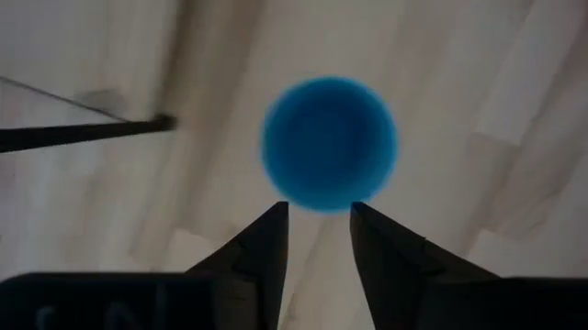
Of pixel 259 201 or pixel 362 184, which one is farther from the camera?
pixel 259 201

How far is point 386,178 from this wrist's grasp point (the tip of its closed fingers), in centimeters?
7.1

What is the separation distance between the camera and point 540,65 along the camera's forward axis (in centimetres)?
24.0

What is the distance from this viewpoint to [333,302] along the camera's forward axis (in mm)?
295

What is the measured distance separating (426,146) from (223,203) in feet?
0.639

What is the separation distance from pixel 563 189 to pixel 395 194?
0.468ft

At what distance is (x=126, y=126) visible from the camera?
206 mm

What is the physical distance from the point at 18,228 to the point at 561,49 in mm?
543

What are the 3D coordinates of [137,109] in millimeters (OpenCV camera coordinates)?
(-126, -46, 236)

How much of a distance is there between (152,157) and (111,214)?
0.256 ft

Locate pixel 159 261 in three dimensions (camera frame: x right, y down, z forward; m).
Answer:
(-0.142, 0.098, 0.307)

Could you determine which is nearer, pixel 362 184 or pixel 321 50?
pixel 362 184

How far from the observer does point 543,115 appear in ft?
0.809

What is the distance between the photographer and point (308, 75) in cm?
26.0

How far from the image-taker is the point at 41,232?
31.5 cm

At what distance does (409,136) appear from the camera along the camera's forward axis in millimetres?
260

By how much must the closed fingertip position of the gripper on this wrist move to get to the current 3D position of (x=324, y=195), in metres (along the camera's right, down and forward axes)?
(0.008, -0.001, 0.082)

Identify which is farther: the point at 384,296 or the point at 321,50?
the point at 321,50

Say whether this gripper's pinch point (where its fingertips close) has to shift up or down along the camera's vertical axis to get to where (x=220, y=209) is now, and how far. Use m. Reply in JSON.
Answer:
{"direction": "down", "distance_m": 0.022}

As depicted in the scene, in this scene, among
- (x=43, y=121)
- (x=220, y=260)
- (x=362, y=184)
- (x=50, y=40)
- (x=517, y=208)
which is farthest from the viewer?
(x=43, y=121)

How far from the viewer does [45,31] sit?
23.1 centimetres

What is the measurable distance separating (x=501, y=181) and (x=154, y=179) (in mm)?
321

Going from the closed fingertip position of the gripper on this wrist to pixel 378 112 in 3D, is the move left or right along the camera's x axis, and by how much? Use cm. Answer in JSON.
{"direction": "right", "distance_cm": 3.8}

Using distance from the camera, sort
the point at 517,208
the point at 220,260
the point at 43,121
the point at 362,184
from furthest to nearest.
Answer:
the point at 43,121, the point at 517,208, the point at 362,184, the point at 220,260

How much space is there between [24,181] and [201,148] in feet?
0.651

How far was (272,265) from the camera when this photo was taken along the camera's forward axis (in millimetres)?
71

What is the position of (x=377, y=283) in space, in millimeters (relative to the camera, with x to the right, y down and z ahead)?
(23, 32, 83)
